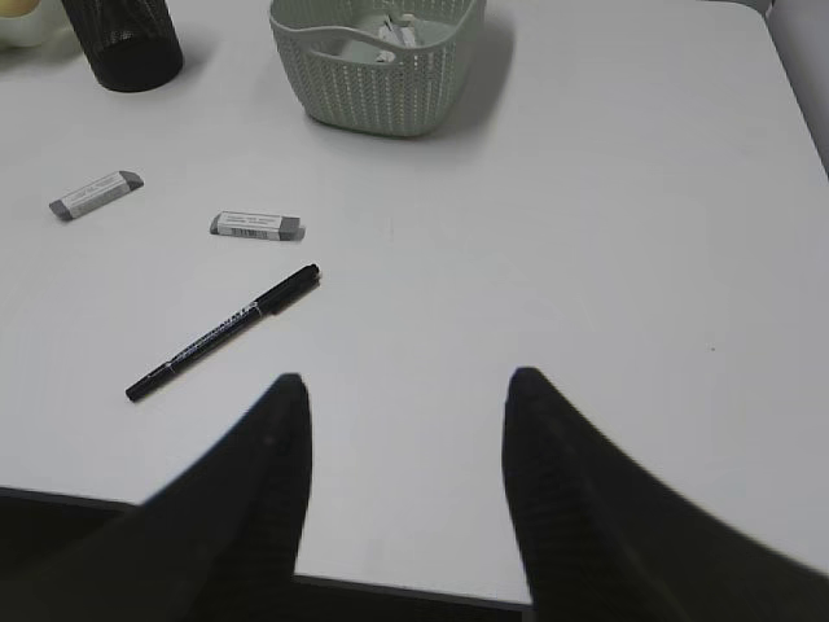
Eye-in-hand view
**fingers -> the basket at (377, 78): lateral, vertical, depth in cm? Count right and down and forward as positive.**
[-1.7, -2.0, 38.2]

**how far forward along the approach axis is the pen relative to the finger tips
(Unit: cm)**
24.8

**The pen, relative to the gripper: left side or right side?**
left

